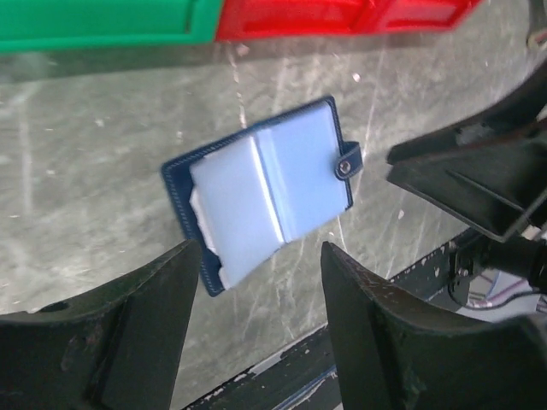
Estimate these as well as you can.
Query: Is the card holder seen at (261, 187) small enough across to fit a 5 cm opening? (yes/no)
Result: No
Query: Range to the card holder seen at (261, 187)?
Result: Approximately 26 cm.
